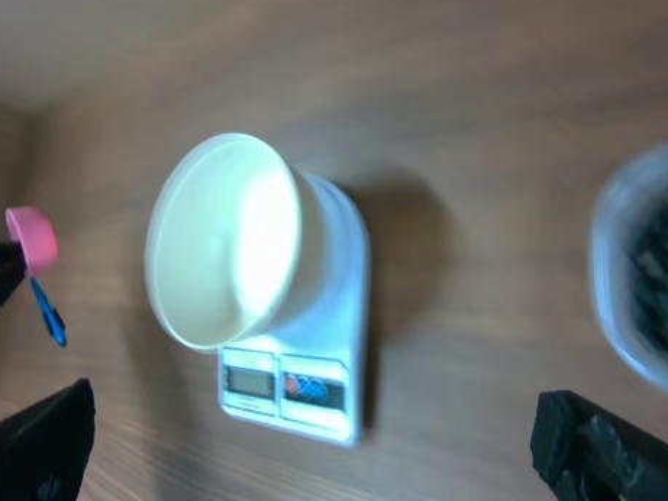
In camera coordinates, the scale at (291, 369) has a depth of 39.6 centimetres.
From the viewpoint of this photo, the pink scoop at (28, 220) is 50.5 centimetres away.
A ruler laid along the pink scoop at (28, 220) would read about 7.0 centimetres.
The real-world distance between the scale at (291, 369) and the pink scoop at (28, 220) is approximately 33.8 centimetres.
